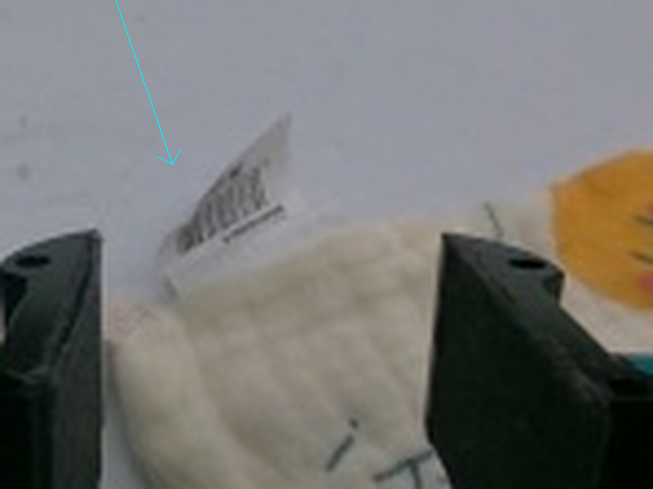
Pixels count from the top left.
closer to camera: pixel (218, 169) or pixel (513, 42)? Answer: pixel (218, 169)
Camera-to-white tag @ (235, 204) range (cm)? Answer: 16.9
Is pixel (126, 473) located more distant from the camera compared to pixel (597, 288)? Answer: No.
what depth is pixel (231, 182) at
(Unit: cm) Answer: 17.1
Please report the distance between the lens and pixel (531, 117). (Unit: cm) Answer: 19.3
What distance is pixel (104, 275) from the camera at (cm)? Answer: 15.5
